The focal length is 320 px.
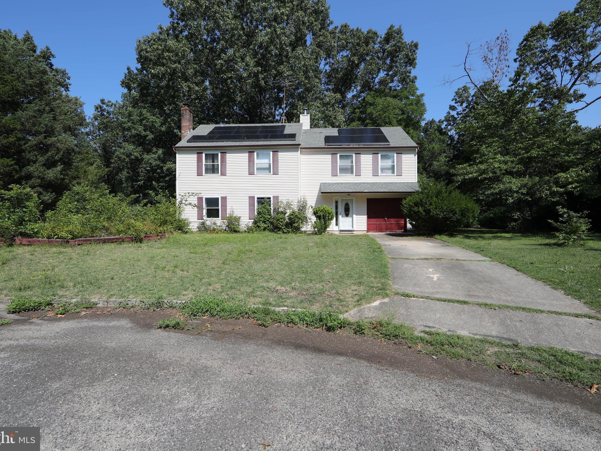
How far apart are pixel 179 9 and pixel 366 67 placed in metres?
19.2

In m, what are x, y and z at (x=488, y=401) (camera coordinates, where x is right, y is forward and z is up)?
(1.72, 2.92, -1.61)

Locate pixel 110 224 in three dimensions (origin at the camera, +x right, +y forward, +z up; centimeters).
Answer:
(-726, 1245, 3)

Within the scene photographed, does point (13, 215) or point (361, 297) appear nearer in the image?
point (361, 297)

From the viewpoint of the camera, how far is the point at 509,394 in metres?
3.06

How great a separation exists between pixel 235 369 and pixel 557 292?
6486mm

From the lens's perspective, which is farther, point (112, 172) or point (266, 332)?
point (112, 172)

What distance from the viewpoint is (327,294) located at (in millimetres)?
6123

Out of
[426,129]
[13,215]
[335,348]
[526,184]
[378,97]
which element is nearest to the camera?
[335,348]

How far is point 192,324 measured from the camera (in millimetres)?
4862

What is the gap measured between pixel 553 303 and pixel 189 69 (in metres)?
29.9

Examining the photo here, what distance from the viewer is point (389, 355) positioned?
12.8 ft

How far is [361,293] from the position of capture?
242 inches

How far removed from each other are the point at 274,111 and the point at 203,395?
103ft

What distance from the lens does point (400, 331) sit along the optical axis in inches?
175

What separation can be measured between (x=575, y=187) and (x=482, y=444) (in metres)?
20.2

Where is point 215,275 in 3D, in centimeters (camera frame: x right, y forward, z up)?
(-197, 752, -117)

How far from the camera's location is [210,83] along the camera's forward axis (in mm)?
29471

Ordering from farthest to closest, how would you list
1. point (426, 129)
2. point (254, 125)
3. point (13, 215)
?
point (426, 129)
point (254, 125)
point (13, 215)

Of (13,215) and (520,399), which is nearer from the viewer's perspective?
(520,399)

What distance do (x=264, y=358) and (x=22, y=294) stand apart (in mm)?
5259

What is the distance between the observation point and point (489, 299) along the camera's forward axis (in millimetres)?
5969

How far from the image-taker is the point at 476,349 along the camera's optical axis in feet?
13.2
